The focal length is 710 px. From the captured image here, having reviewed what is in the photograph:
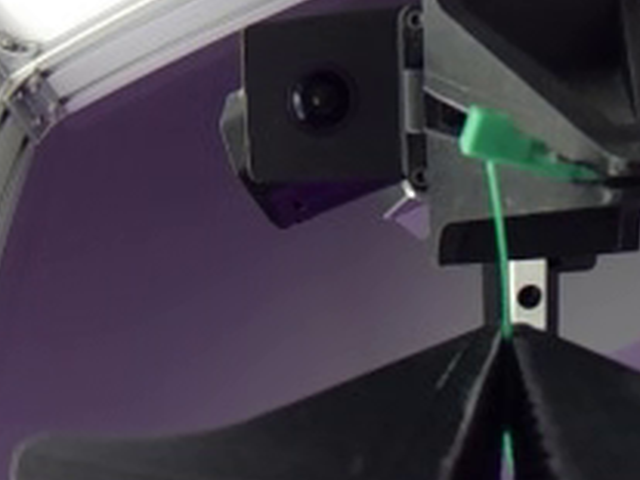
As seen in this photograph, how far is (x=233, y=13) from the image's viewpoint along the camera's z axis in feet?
2.33

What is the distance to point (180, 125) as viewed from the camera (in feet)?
9.03

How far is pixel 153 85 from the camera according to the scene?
3088mm

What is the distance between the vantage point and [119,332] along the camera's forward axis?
214.9 centimetres

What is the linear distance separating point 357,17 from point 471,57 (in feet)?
0.22

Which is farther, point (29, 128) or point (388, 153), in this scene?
point (29, 128)

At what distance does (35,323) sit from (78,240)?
0.37 meters

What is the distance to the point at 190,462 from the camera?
2.00 inches

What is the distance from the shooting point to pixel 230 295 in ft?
6.68

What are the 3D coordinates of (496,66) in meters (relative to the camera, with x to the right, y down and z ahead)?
(0.028, -0.028, 0.109)

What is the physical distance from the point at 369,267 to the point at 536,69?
1769 millimetres

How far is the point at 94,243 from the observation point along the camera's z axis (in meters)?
2.50

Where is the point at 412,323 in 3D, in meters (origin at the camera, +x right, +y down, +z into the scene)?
(0.221, 0.204, 1.700)

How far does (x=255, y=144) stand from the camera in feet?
0.64

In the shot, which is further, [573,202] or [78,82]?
[78,82]

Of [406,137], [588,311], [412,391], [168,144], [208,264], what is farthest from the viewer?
[168,144]

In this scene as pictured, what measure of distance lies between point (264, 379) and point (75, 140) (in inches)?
71.04

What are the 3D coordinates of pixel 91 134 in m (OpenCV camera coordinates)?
(-1.054, -0.437, 3.056)

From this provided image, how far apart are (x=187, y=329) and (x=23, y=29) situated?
137.8 cm

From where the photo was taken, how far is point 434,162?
14.9 cm

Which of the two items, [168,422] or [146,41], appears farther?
[168,422]

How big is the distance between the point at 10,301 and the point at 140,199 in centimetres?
66.1

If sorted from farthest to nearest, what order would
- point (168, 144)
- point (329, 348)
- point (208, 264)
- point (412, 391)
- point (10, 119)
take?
1. point (168, 144)
2. point (208, 264)
3. point (329, 348)
4. point (10, 119)
5. point (412, 391)
